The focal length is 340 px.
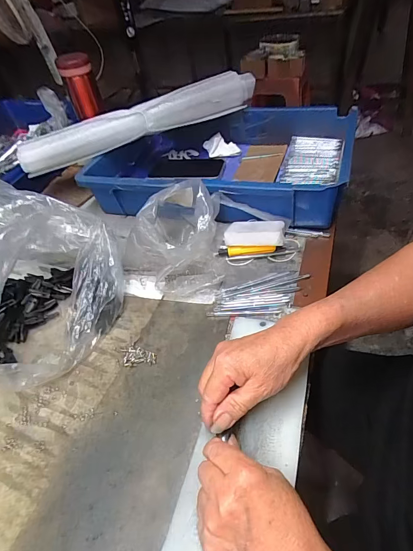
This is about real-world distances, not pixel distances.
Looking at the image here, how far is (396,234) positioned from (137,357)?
128.8 centimetres

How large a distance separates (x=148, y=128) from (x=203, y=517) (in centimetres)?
58.2

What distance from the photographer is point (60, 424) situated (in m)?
0.350

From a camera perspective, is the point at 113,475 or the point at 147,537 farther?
the point at 113,475

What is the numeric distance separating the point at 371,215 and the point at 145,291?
127.7 centimetres

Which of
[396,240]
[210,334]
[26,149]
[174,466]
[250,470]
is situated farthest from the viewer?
[396,240]

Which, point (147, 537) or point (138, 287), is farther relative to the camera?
point (138, 287)

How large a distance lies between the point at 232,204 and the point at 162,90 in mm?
2133

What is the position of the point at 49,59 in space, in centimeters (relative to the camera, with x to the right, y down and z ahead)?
(-69.7, -95.7, 167.8)

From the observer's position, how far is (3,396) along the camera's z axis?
385 millimetres

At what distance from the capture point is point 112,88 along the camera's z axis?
7.886ft

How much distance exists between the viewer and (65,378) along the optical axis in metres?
0.389

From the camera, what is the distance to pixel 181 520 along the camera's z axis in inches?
10.32

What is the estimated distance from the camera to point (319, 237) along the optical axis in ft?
1.602

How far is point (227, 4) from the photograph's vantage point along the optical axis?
1.513m

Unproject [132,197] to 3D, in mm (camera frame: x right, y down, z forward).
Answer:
(-116, -120, 563)

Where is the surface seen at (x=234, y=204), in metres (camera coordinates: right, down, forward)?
(0.044, -0.102, 0.507)

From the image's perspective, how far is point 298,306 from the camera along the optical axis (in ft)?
1.334

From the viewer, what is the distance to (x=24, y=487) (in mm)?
310

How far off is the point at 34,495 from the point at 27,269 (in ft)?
1.090

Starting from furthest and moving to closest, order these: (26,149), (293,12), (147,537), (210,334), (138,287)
(293,12)
(26,149)
(138,287)
(210,334)
(147,537)

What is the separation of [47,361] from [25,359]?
0.029 meters

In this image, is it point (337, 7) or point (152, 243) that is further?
point (337, 7)
